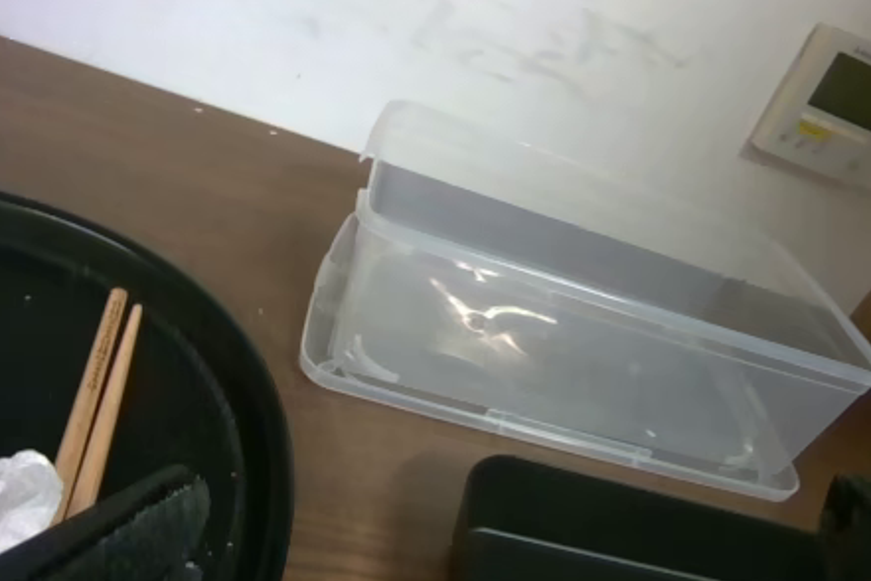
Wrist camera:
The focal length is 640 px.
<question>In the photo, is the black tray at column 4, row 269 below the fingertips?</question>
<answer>no</answer>
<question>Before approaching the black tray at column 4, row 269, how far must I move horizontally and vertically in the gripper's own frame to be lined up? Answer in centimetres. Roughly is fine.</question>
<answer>left 25 centimetres / down 6 centimetres</answer>
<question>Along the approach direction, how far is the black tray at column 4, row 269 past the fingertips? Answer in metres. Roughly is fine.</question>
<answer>0.21 metres</answer>
